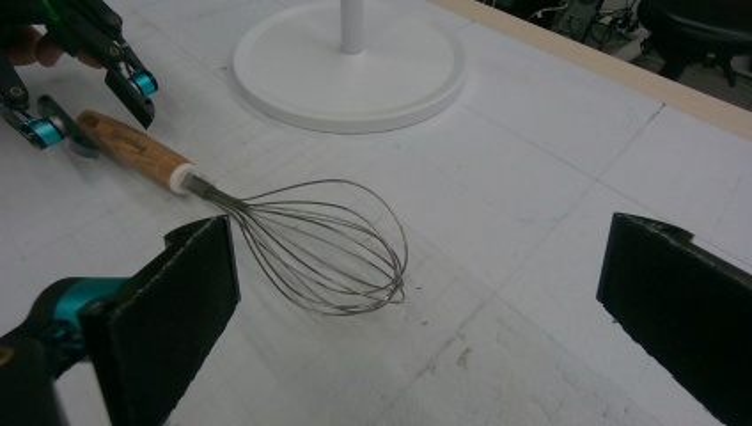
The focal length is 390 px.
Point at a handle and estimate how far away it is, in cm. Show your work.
Position in the image: (121, 141)
Endpoints: (126, 164), (144, 134)
Size in pixels = √((144 - 126)² + (164 - 134)²) = 35 px
Actual size ≈ 2.3 cm
Distance from the camera = focal length × actual size / size in pixels = 390 × 2.3 / 35 = 25.6 cm
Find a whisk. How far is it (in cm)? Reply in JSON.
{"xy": [332, 263], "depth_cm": 21.7}
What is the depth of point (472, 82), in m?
0.335
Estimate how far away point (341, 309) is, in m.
0.199
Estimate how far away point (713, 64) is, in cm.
95.0
